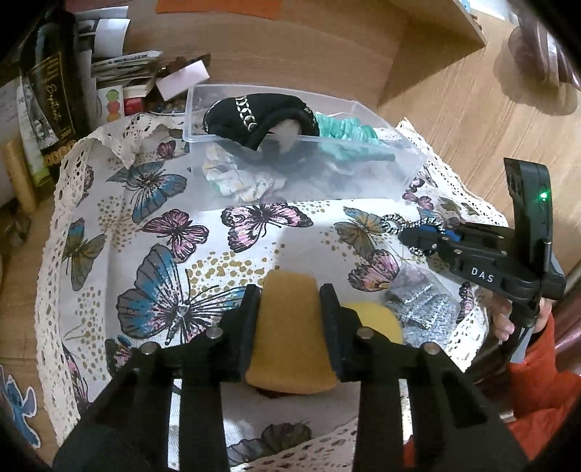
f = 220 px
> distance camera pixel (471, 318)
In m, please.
0.146 meters
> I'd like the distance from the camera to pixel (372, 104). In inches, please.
18.7 inches
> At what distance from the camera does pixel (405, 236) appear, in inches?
8.1 inches
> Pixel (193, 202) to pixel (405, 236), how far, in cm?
20.7 centimeters
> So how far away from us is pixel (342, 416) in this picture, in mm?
93 millimeters
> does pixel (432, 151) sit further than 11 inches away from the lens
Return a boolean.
true
